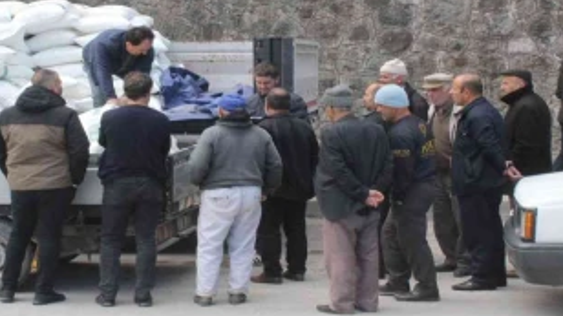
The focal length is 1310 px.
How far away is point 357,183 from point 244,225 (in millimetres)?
991

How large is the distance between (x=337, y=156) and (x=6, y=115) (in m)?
2.45

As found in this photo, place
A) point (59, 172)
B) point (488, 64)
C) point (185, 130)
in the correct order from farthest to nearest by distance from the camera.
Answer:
point (488, 64) > point (185, 130) > point (59, 172)

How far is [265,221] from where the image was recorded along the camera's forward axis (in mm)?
10644

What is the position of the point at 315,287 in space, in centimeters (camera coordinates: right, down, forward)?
(26, 103, 1049)

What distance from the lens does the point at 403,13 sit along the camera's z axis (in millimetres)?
15703

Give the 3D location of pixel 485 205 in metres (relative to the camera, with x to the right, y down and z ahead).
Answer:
(1.58, 0.37, 10.37)

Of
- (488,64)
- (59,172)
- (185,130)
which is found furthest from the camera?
(488,64)

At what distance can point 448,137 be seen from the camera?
1073 cm

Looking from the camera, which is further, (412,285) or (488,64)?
(488,64)

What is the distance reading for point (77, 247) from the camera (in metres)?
10.2

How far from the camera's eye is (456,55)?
15.7m

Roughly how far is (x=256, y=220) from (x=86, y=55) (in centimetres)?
321

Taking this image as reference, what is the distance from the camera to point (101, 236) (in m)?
9.68

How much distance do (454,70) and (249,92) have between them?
3.58 metres

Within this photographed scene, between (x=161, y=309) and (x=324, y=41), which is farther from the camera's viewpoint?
(x=324, y=41)

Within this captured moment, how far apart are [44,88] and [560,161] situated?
6.22 m

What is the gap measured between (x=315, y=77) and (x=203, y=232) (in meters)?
4.86

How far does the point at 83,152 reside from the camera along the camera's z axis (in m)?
9.46

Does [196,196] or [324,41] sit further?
[324,41]

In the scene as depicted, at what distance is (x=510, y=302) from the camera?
9886mm

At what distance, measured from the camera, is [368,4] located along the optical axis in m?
15.7

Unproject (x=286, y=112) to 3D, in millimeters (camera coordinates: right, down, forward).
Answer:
(36, -366, 10503)
